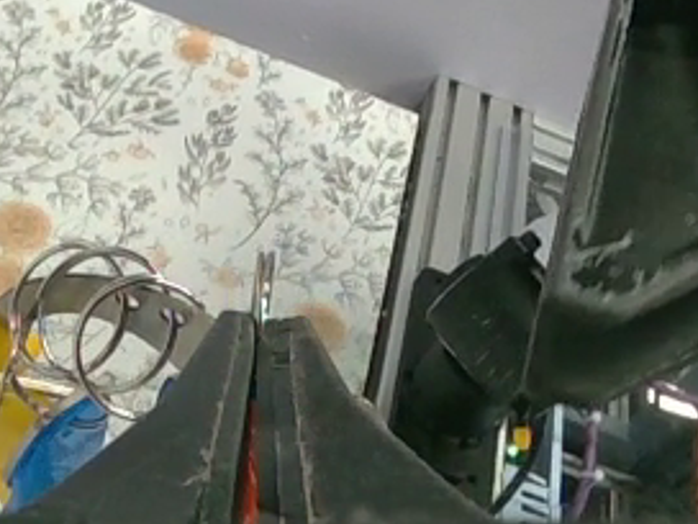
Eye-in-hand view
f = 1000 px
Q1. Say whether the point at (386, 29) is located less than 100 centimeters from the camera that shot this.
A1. Yep

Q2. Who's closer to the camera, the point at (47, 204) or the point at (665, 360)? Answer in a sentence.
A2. The closer one is the point at (665, 360).

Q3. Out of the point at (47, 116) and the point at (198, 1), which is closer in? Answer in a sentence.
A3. The point at (47, 116) is nearer.

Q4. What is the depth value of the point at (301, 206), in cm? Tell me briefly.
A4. 71.7 centimeters or so.

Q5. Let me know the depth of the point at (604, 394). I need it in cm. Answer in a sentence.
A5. It's roughly 17.1 centimeters from the lens.

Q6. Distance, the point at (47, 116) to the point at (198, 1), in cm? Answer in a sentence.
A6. The distance is about 20.9 centimeters.

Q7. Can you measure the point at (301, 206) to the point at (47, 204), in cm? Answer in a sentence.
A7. My estimate is 18.0 centimeters.

